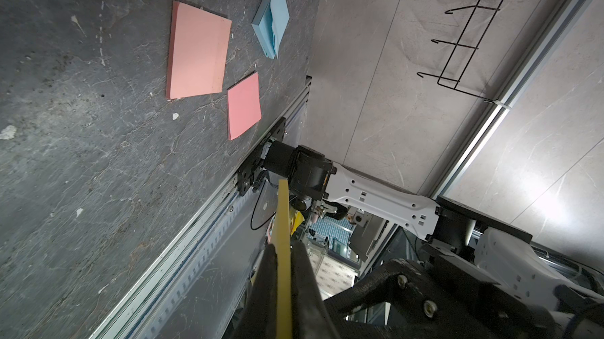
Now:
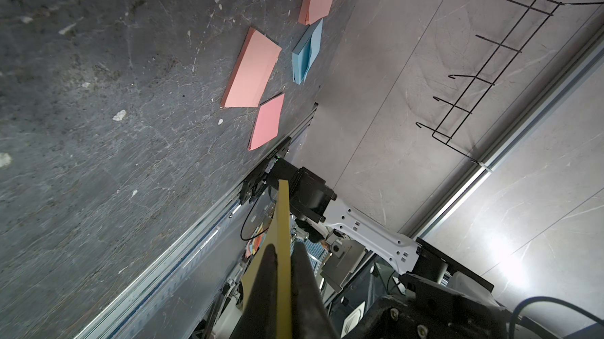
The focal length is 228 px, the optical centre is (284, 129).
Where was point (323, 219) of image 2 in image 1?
[326, 195]
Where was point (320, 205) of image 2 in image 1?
[321, 181]
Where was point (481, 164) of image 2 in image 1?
[497, 102]
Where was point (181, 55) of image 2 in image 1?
[75, 47]
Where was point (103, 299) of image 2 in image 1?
[89, 321]
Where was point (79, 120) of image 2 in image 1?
out of view
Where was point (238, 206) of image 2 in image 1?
[239, 197]
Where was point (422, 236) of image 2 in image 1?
[444, 191]
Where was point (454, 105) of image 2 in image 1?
[456, 44]
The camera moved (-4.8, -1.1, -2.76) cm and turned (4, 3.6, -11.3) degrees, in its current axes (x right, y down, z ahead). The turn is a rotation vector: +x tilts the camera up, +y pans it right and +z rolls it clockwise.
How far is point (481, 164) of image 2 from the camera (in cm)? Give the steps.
Same point in image 1: (497, 102)
Lens distortion: small
Corrected for the turn = (497, 102) rotated by (-4, -3.6, 11.3) degrees = (471, 158)
Shift in x = 471 - 481 = -10 px
Pixels from centre = 471 - 284 = 187 px
Depth = (focal length * move right - pixels from centre * move ahead) / shift = (228 * (-4.8) - 187 * (-2.76)) / (-10) = (-1094.4 - (-516.12)) / (-10) = -578.28 / (-10) = 57.8 cm
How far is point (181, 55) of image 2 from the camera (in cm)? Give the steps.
Same point in image 1: (75, 47)
Lens distortion: small
Corrected for the turn = (75, 47) rotated by (-4, -3.6, 11.3) degrees = (74, 19)
Shift in x = 74 - 181 = -107 px
Pixels from centre = 74 - 284 = -210 px
Depth = (focal length * move right - pixels from centre * move ahead) / shift = (228 * (-4.8) - (-210) * (-2.76)) / (-107) = (-1094.4 - 579.6) / (-107) = -1674 / (-107) = 15.6 cm
